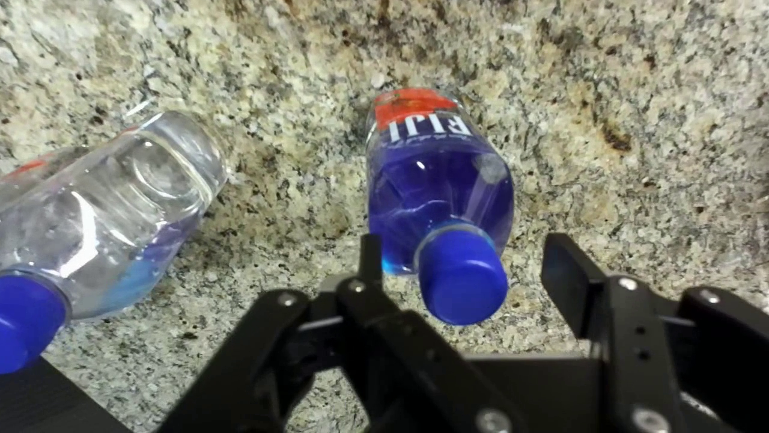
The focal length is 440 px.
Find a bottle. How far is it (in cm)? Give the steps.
Location: (439, 172)
Opposite edges: (368, 206), (512, 206)
Span in the image = 512 - 368 = 144 px
Actual span ~ 6.2 cm
Distance = focal length * actual span / span in the image = 440 * 6.2 / 144 = 18.9 cm
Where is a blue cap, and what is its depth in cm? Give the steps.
Location: (463, 278)
Opposite edges: (442, 233), (479, 321)
Span in the image = sqrt((479 - 442)**2 + (321 - 233)**2) = 95 px
Actual span ~ 3.3 cm
Distance = focal length * actual span / span in the image = 440 * 3.3 / 95 = 15.3 cm
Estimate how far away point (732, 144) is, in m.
0.32
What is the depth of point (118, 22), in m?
0.27
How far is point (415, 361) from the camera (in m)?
0.09
